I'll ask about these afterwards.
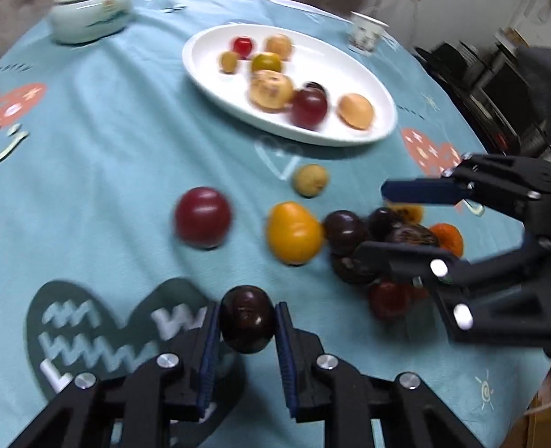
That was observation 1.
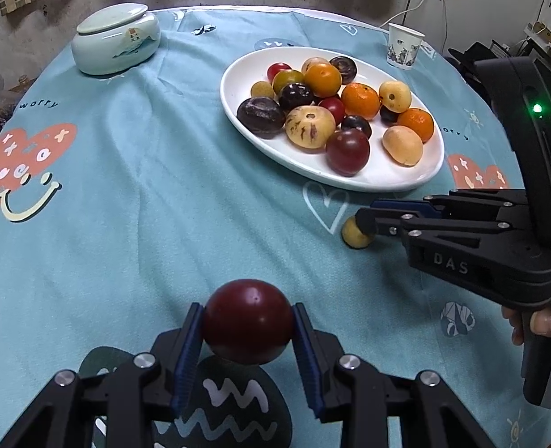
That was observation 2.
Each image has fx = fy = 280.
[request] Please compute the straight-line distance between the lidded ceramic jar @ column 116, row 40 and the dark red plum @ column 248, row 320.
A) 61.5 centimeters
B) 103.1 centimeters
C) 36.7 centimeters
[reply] C) 36.7 centimeters
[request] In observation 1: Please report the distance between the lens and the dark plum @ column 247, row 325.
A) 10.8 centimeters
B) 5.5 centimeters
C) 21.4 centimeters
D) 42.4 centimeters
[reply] A) 10.8 centimeters
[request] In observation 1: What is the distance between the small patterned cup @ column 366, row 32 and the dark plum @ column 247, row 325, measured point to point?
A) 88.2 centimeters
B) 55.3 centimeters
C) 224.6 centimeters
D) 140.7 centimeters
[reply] B) 55.3 centimeters
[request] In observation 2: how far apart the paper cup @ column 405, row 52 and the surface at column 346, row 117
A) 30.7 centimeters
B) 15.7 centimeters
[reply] A) 30.7 centimeters
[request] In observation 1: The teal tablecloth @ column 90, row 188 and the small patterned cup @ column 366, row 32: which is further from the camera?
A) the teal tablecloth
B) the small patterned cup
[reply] B) the small patterned cup
